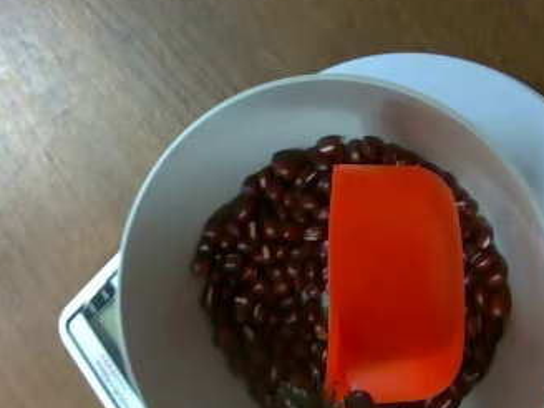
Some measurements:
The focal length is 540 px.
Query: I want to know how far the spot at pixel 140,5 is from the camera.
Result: Approx. 25.7 centimetres.
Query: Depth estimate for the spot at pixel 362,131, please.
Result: Approx. 16.5 centimetres.
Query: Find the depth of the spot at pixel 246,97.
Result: Approx. 14.2 centimetres.
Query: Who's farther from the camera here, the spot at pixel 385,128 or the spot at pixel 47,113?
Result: The spot at pixel 47,113.
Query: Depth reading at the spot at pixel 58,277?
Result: Approx. 27.8 centimetres.
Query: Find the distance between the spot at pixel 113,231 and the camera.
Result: Approx. 26.5 centimetres.
